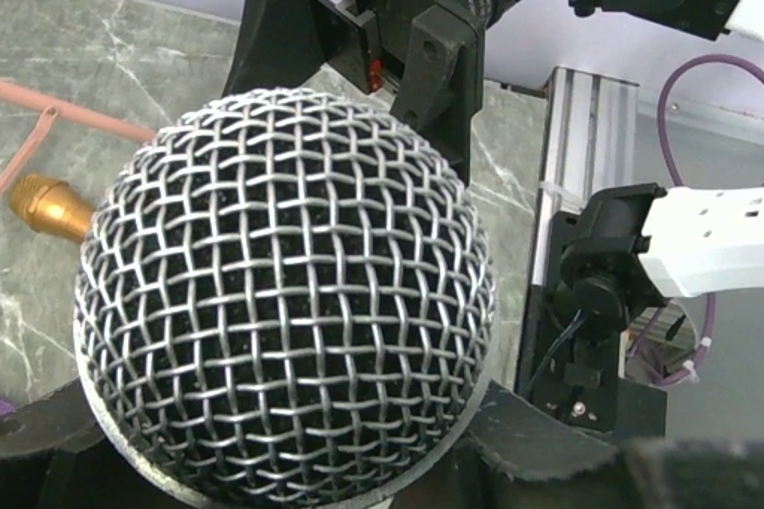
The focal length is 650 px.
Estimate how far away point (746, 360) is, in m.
0.565
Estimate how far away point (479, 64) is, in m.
0.252
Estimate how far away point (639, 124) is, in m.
0.690
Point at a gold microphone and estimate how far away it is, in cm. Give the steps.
Pixel: (48, 205)
Edge pixels: (42, 231), (59, 182)
Apparent size = √((59 − 42)² + (231 − 182)²) = 52 px
Physical size ≈ 4.5 cm
Distance = focal length × physical size / apparent size = 650 × 4.5 / 52 = 56.2 cm
